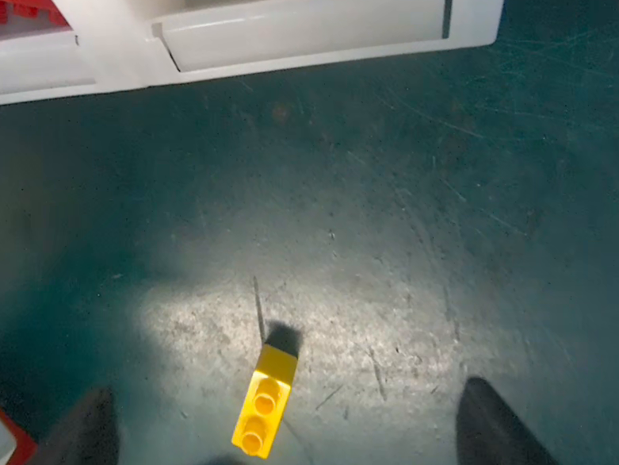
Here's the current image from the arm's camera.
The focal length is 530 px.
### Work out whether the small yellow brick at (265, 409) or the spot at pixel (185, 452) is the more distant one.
The spot at pixel (185, 452).

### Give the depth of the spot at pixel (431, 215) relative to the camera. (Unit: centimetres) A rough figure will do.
About 22 centimetres.

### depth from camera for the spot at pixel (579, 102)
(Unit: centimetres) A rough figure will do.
About 20 centimetres.

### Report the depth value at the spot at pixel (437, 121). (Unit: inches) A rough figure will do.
About 8 inches.

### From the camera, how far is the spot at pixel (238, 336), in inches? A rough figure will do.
About 9 inches.

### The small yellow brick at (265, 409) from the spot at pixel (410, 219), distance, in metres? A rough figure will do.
About 0.09 metres.

